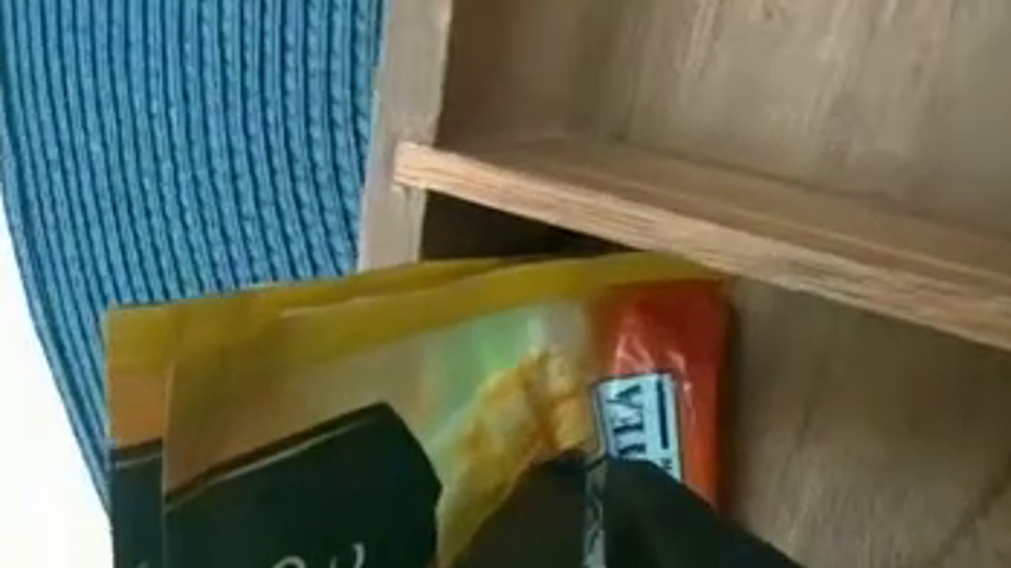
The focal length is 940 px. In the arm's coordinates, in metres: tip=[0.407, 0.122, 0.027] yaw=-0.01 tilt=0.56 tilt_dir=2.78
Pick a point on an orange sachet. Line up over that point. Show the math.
Orange sachet: at (386, 485)
Where the gripper would land: (660, 428)
Error right in the image ≈ -0.009 m
Error up in the image ≈ 0.006 m, after correcting for the viewing angle (in raw pixels, the point is below the landing spot)
Image right, in the arm's axes = (cos(yaw), sin(yaw)) = (cos(-0.01), sin(-0.01)) = (1.000, -0.010)
Image up, in the arm's axes = (-sin(yaw), cos(yaw)) = (0.010, 1.000)
Move = error right · image right + error up · image up = -0.009 · (1.000, -0.010) + 0.006 · (0.010, 1.000) = (-0.009, 0.006) m
New position = tip + move = (0.407, 0.122) + (-0.009, 0.006) = (0.398, 0.128) m
Length of the move = √((-0.009)² + 0.006²) = 0.011 m
Lined up before moving (within 0.02 m)? 0.011 < 0.02, so yes
